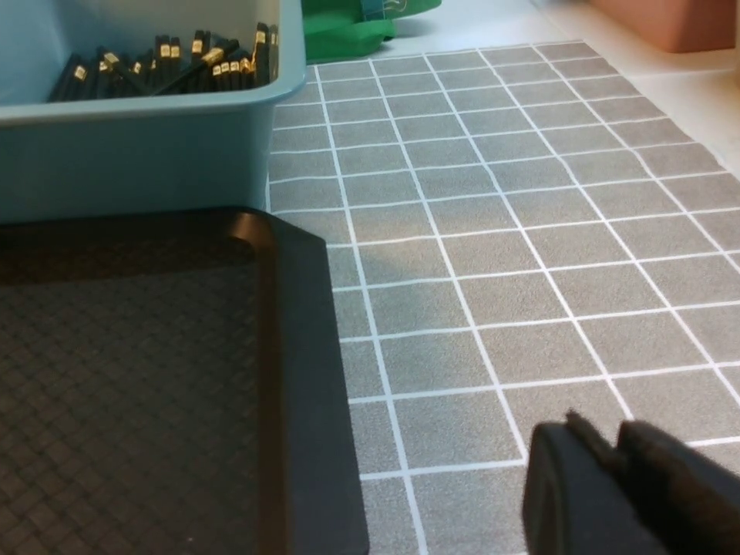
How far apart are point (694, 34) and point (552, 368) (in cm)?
35.7

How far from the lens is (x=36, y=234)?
37.2 centimetres

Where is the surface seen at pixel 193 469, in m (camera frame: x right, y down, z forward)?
(-0.065, 0.071, 0.254)

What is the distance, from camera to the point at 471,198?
393 mm

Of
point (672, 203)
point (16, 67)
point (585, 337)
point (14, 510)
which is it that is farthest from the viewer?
point (16, 67)

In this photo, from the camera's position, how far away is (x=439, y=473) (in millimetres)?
253

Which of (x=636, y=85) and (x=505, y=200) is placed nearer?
(x=505, y=200)

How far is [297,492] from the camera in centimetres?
22.8

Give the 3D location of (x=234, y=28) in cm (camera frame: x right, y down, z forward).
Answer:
(-11.4, -20.9, 58.7)

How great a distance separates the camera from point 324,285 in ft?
1.023

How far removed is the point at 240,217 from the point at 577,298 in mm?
176

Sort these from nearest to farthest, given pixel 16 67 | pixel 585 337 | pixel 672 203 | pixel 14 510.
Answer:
1. pixel 14 510
2. pixel 585 337
3. pixel 672 203
4. pixel 16 67

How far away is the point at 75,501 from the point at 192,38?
44.5 cm

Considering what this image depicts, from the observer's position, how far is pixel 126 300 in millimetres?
333

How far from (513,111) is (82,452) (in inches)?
13.52

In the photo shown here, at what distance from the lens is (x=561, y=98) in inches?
19.04

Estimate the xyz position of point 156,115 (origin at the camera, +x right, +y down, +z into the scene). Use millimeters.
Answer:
(-101, -77, 331)

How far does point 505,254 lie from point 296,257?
0.342 feet

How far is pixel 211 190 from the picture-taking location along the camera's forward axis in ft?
1.245

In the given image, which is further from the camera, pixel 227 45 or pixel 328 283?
pixel 227 45

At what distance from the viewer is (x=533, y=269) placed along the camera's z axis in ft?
1.121

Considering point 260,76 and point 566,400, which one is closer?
point 566,400

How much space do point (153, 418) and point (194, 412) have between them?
16mm
